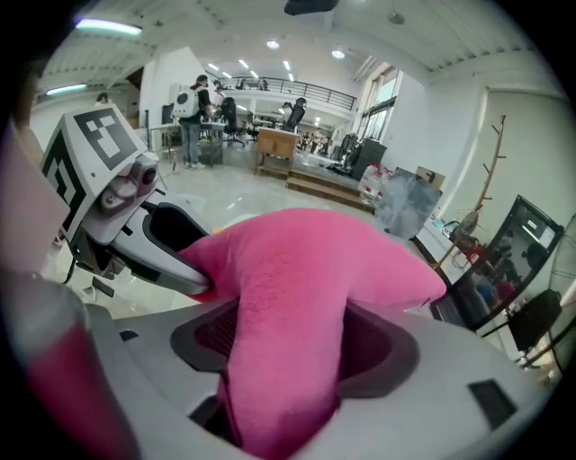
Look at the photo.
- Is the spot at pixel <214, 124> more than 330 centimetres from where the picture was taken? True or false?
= false
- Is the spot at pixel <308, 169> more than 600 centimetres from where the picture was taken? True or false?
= false
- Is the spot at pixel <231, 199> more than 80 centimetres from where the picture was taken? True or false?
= true
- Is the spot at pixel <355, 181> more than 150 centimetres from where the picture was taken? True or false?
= true
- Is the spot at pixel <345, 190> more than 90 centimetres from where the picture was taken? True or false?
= true
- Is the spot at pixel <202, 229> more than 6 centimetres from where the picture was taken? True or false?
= true
